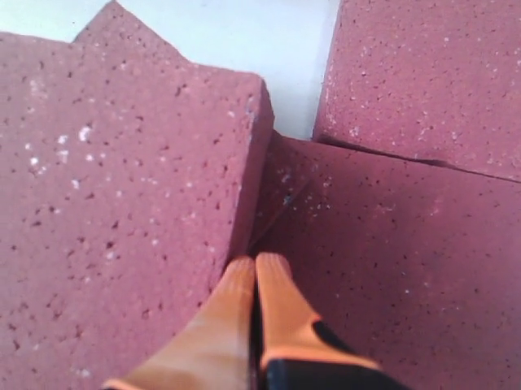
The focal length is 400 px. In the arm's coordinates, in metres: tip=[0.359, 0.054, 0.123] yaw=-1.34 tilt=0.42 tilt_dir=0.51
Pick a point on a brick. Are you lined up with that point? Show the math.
Brick: at (133, 156)
Spot straight below the gripper: (277, 245)
Gap right in the image ≈ -0.040 m
Gap up in the image ≈ 0.038 m
Image right, in the arm's axes = (cos(yaw), sin(yaw)) = (cos(-1.34), sin(-1.34)) = (0.229, -0.973)
Image up, in the arm's axes = (-sin(yaw), cos(yaw)) = (0.973, 0.229)
Move = gap right * image right + gap up * image up = -0.040 * (0.229, -0.973) + 0.038 * (0.973, 0.229) = (0.028, 0.048) m
New position = tip + move = (0.359, 0.054) + (0.028, 0.048) = (0.387, 0.102) m
Distance to move = sqrt(0.028^2 + 0.048^2) = 0.056 m
Lined up (within 0.02 m)? 0.056 >= 0.02, so no
